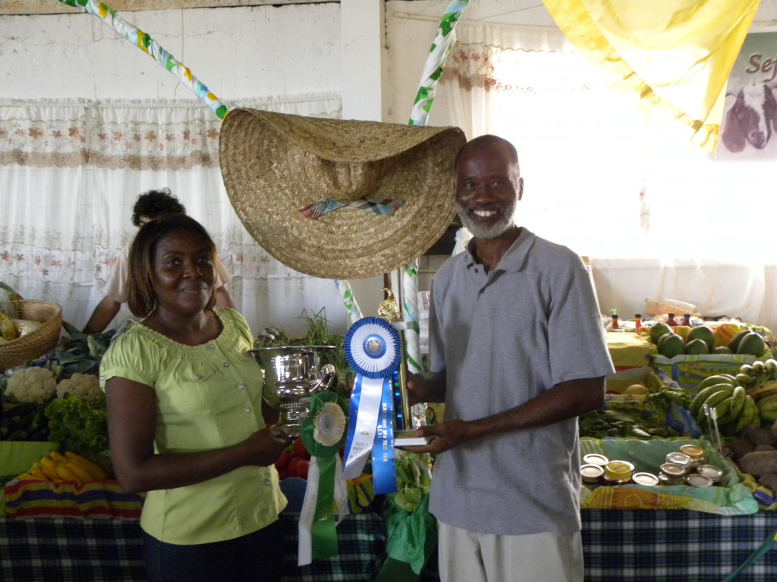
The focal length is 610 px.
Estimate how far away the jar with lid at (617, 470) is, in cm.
195.8
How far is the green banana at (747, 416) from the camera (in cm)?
244.3
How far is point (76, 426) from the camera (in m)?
2.168
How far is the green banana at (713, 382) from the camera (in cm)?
278.5
